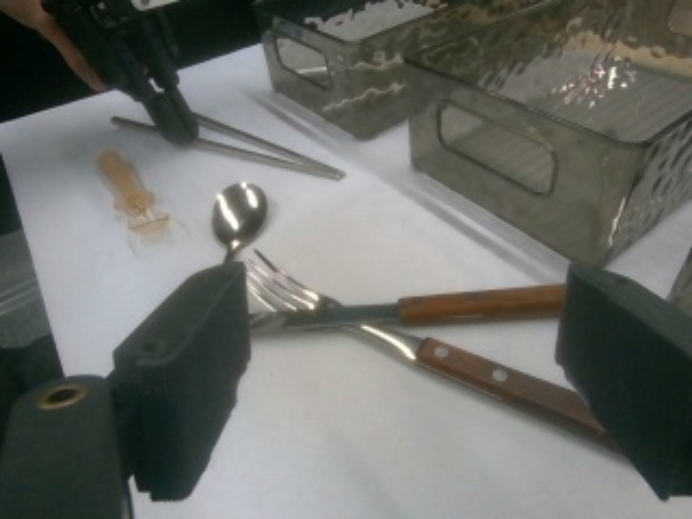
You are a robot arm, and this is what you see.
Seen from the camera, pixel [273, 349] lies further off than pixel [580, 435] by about 0.050 m.
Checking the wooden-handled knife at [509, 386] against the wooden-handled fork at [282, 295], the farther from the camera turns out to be the wooden-handled fork.
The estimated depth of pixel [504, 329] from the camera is 0.224 m.
